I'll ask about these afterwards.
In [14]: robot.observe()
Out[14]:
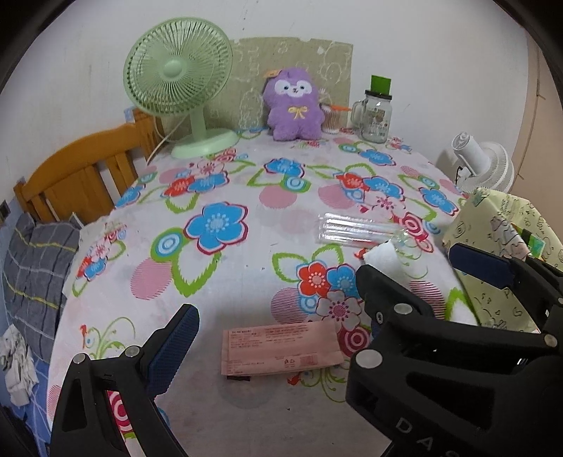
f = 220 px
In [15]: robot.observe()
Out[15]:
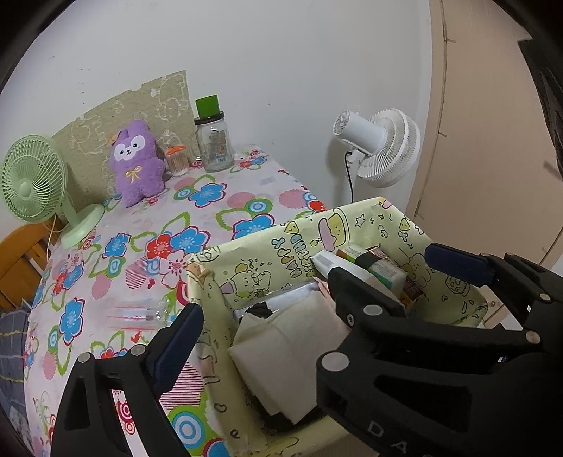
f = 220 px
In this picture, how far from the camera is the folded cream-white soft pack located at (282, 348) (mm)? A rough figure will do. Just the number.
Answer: 128
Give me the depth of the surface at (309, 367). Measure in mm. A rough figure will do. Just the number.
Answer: 124
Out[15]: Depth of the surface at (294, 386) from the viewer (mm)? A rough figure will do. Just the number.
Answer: 113
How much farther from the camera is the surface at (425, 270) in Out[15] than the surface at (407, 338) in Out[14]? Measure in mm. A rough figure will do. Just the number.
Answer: 104
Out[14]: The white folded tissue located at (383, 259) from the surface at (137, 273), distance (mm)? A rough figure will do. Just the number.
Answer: 272
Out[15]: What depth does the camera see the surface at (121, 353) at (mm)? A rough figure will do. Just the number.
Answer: 189
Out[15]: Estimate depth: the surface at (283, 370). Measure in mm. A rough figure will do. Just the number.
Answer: 119
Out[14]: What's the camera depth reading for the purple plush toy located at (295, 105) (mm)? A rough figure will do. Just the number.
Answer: 424
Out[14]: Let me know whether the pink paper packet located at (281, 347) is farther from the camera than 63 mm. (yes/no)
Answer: Yes.
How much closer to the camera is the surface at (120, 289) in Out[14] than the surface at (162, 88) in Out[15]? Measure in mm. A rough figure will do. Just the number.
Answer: 198
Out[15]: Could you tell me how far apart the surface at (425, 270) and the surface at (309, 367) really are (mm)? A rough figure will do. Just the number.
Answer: 127
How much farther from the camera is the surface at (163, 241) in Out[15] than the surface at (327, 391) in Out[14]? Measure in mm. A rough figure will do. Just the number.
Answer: 192
